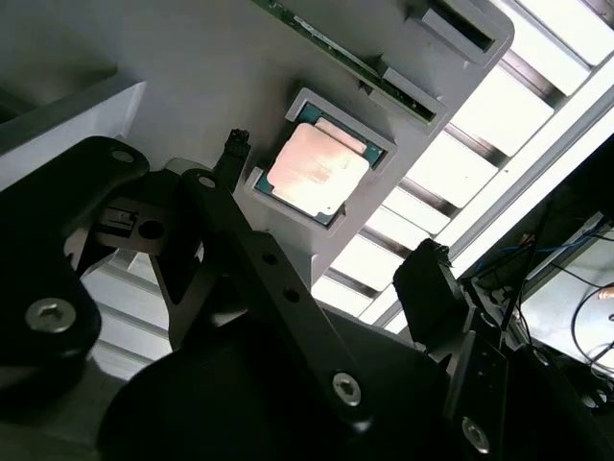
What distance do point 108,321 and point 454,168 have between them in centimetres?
26.7

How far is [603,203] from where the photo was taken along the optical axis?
88.8 centimetres

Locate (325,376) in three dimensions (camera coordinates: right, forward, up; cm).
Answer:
(0.3, 6.3, -2.4)

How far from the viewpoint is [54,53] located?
182mm

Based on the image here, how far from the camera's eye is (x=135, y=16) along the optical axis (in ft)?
0.57

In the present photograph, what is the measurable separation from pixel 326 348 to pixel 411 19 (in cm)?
15.8

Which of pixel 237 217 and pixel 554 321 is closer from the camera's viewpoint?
pixel 237 217

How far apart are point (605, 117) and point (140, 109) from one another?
0.800 ft

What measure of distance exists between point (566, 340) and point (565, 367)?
24.8 cm

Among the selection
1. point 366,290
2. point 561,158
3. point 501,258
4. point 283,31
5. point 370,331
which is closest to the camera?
point 370,331

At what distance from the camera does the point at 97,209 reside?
0.08 metres

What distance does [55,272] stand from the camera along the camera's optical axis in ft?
0.20

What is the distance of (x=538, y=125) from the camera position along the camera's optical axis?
0.664 ft

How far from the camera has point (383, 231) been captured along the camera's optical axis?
0.24m

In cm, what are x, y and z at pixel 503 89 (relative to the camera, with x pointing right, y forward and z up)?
(10.1, 19.3, 7.1)

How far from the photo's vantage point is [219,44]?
0.584 ft

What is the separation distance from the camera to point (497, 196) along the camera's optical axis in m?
0.23

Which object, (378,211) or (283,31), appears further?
(378,211)

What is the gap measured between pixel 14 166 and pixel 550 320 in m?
1.49

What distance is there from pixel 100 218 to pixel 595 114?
23.7cm

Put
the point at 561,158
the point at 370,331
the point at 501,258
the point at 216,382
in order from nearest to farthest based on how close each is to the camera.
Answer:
the point at 216,382, the point at 370,331, the point at 561,158, the point at 501,258

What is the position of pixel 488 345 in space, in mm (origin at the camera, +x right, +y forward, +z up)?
(46, 96, -29)

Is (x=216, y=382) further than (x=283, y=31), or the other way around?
(x=283, y=31)
